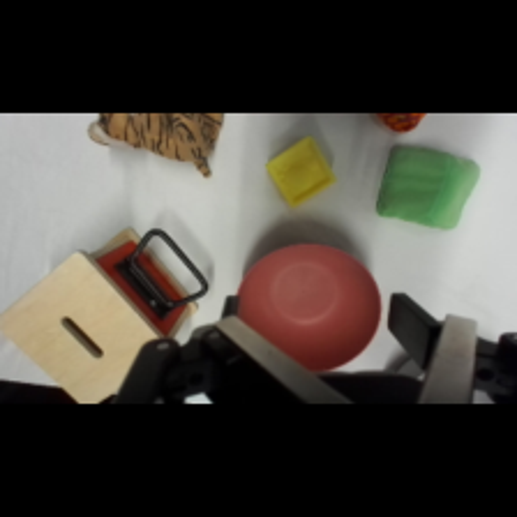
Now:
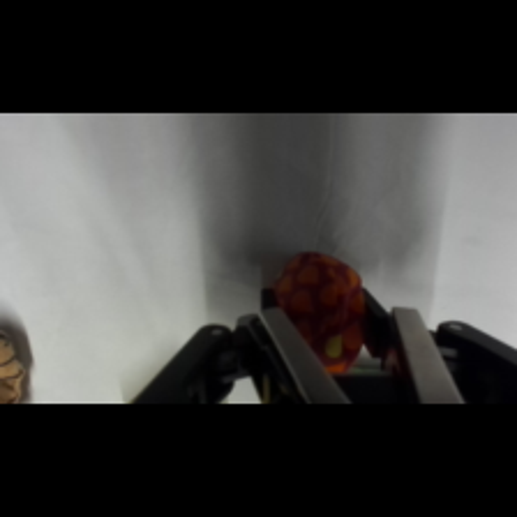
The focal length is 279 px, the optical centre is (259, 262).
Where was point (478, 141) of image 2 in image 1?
out of view
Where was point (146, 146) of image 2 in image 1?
out of view
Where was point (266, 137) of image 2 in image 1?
out of view
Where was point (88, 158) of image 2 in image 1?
out of view
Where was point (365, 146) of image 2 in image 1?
out of view
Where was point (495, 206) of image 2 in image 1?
out of view
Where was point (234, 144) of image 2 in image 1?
out of view
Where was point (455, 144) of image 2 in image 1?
out of view
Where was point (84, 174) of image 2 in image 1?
out of view
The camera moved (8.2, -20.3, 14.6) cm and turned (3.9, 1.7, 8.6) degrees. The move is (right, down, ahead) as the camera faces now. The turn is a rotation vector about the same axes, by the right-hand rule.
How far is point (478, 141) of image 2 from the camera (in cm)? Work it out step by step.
Same point in image 1: out of view, so can't triangulate
Depth ≈ 15.4 cm
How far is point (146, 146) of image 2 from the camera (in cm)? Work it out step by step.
Same point in image 1: out of view, so can't triangulate
Depth ≈ 15.6 cm
